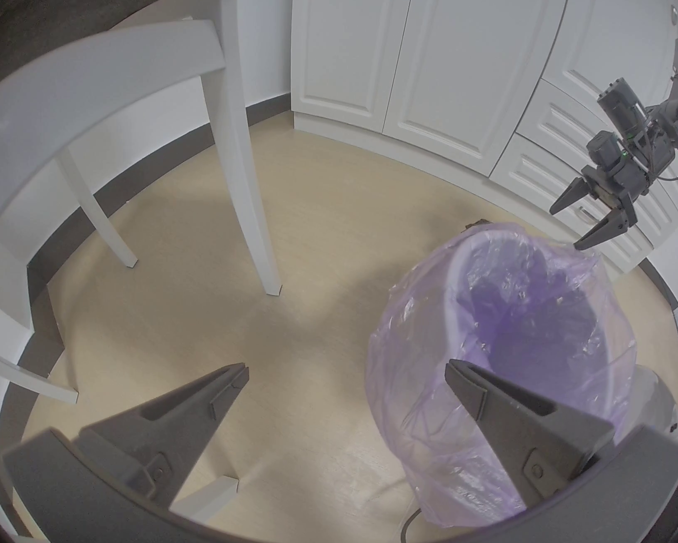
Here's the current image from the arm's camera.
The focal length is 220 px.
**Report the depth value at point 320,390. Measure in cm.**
Approx. 31.4 centimetres.

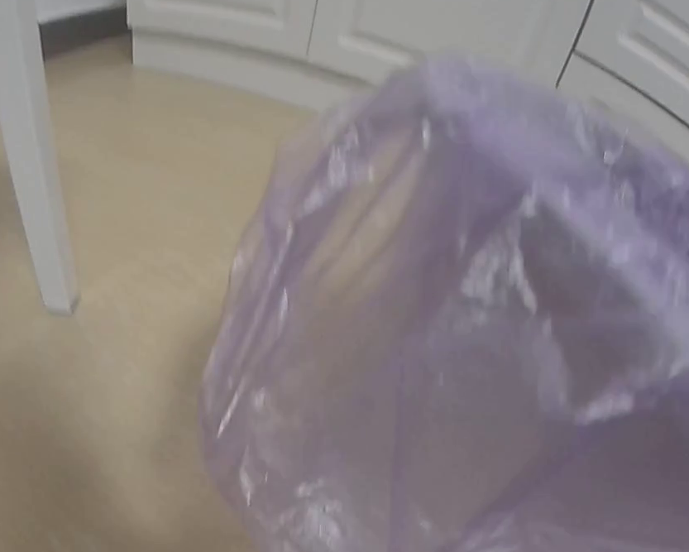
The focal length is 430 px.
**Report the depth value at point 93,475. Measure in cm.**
Approx. 21.9 centimetres.

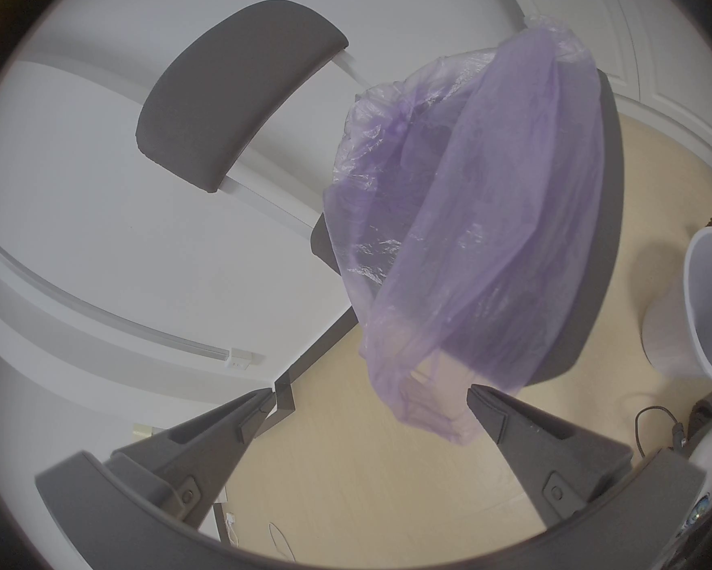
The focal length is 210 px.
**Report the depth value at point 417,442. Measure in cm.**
Approx. 48.2 centimetres.

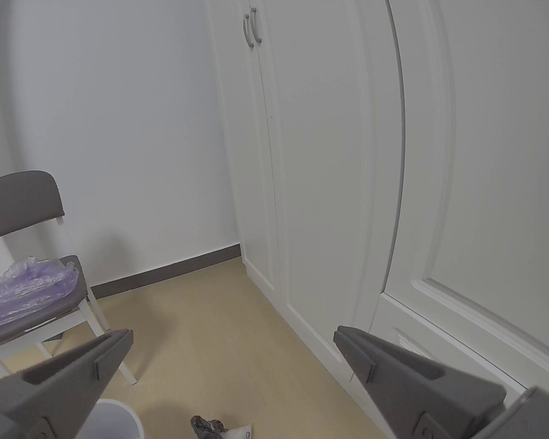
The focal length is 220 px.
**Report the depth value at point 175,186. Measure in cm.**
Approx. 105.7 centimetres.

